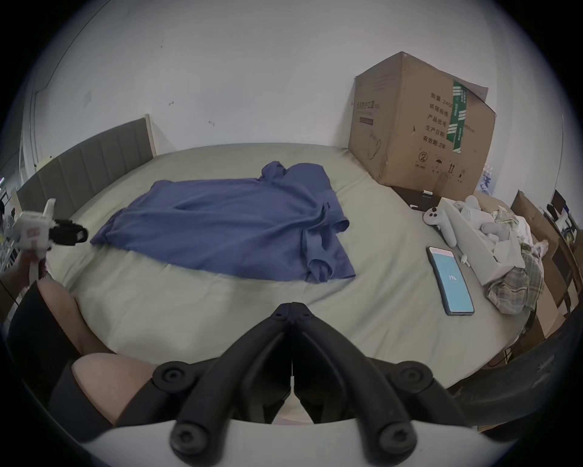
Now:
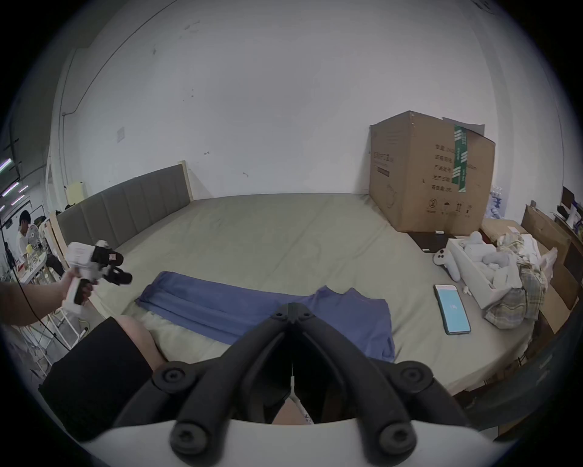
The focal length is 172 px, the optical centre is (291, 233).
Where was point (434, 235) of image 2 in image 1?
[422, 195]
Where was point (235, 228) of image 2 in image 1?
[189, 176]
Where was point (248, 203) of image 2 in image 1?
[211, 152]
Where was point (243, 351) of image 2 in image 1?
on the gripper
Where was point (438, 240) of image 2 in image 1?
[426, 200]
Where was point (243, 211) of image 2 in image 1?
[202, 159]
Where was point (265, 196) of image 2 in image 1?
[231, 145]
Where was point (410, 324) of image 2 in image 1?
[401, 296]
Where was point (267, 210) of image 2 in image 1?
[229, 157]
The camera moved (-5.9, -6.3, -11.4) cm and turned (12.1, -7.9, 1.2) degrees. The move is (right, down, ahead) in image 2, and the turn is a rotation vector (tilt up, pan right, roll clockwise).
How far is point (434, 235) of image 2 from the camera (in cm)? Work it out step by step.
Match in image 1: (422, 195)
Lens distortion: too large to triangulate
Estimated depth ≈ 59.3 cm
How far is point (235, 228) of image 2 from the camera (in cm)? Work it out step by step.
Match in image 1: (189, 176)
Lens distortion: too large to triangulate
Estimated depth ≈ 76.8 cm
